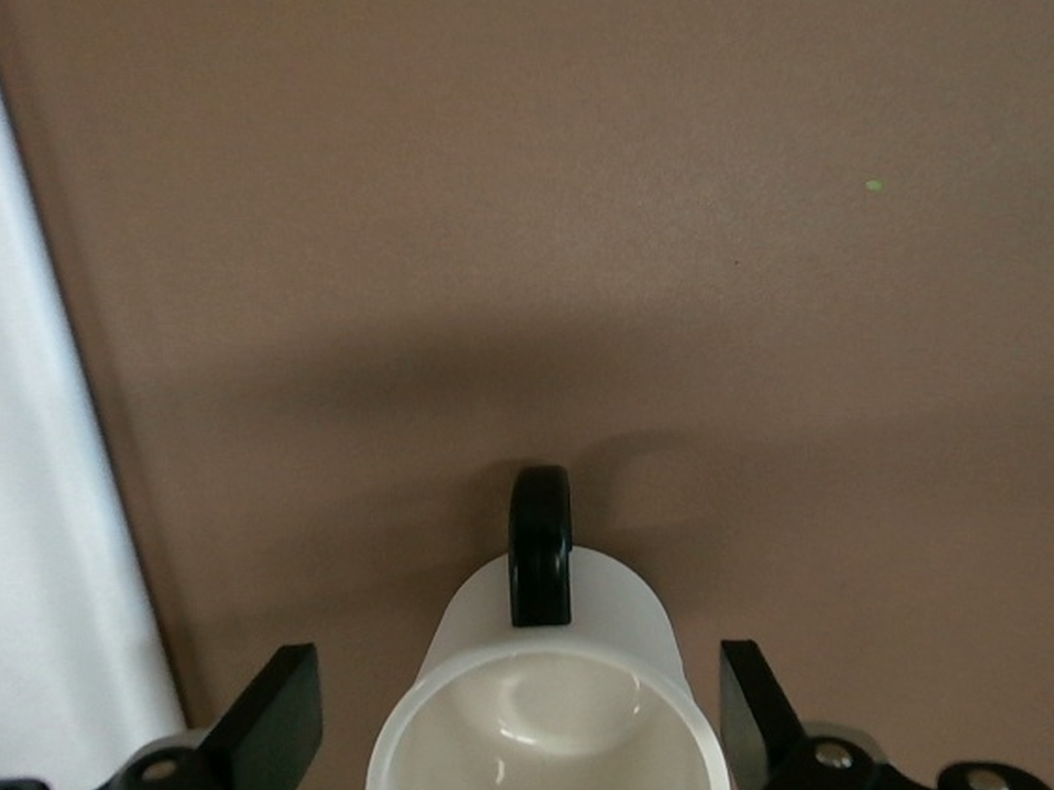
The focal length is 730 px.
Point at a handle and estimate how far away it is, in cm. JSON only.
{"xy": [539, 509], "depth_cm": 19.9}
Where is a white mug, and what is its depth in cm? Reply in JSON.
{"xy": [544, 734], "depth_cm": 27.3}
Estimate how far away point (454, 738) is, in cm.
26.1
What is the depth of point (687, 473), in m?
0.260
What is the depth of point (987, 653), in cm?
26.5
